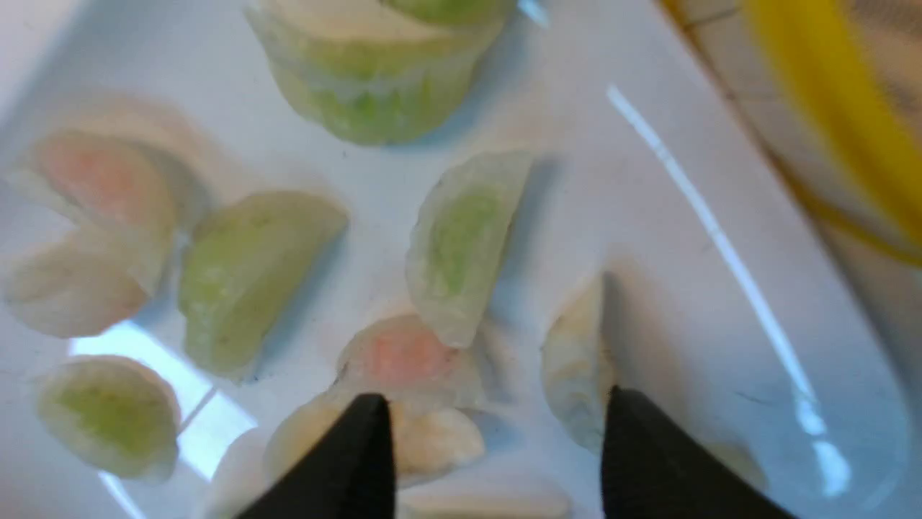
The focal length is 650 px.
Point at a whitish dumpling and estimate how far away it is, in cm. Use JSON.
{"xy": [576, 367], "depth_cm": 18.0}
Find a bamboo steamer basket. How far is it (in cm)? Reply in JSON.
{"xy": [828, 108], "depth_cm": 10.7}
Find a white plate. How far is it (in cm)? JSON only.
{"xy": [648, 217], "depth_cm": 17.3}
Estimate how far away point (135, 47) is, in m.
0.156
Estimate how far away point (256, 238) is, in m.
0.166
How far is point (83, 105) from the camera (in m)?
0.162
